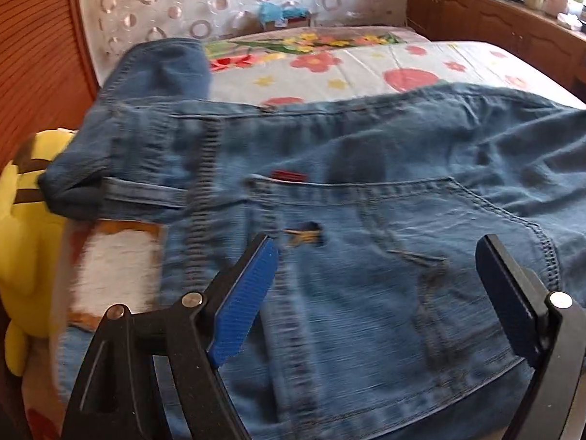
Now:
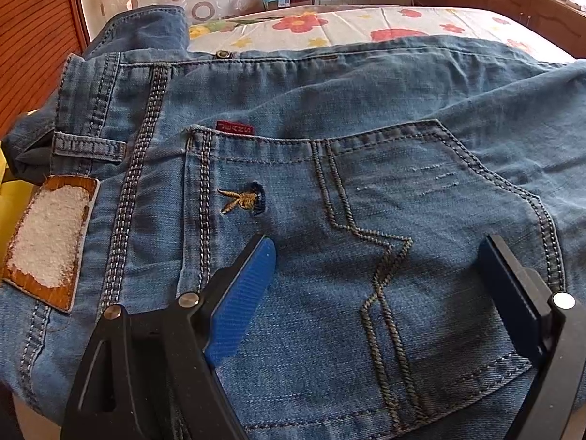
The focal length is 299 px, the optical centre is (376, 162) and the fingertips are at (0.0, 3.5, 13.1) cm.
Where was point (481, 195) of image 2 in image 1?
[494, 225]
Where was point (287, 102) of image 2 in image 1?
[330, 152]
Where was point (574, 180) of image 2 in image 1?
[566, 212]
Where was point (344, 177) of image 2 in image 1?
[386, 219]
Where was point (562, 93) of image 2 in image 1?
[561, 135]
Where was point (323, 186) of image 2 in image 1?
[371, 225]
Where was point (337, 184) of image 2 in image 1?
[382, 225]
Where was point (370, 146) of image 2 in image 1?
[403, 196]
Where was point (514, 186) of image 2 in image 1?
[519, 218]
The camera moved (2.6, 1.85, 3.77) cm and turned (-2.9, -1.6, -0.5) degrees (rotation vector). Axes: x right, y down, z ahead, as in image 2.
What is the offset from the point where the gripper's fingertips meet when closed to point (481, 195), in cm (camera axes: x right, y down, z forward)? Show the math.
Same point in image 1: (494, 225)
Lens distortion: too large to triangulate
Depth ≈ 13.6 cm
Right of the camera ≈ 5.1 cm
Down from the camera ≈ 1.6 cm
From the fingertips = (right, down, depth) - fingertips = (5.1, 1.6, 13.6) - (0.0, 3.5, 13.1) = (5.1, -1.9, 0.5) cm
If I closed now, would that point be between the fingertips? no
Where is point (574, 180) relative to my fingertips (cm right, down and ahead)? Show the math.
Same point in image 1: (566, 212)
Lens distortion: too large to triangulate
Depth ≈ 14.2 cm
Right of the camera ≈ 11.2 cm
Down from the camera ≈ 1.0 cm
From the fingertips = (right, down, depth) - fingertips = (11.2, 1.0, 14.2) - (0.0, 3.5, 13.1) = (11.2, -2.5, 1.1) cm
If I closed now, would that point be between the fingertips? no
